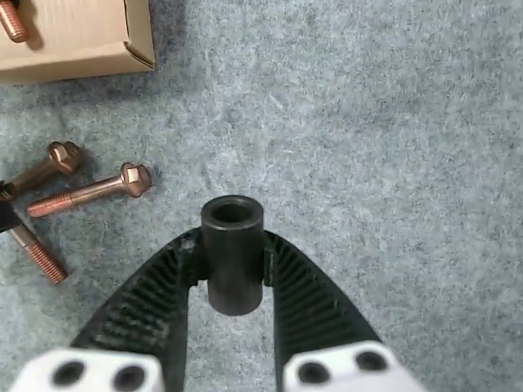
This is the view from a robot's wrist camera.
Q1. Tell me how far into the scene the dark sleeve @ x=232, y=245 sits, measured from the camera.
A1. Estimated at 11.6 cm.

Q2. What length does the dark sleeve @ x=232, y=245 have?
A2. I make the dark sleeve @ x=232, y=245 about 4.2 cm.

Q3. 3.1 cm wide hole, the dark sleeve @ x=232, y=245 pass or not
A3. yes

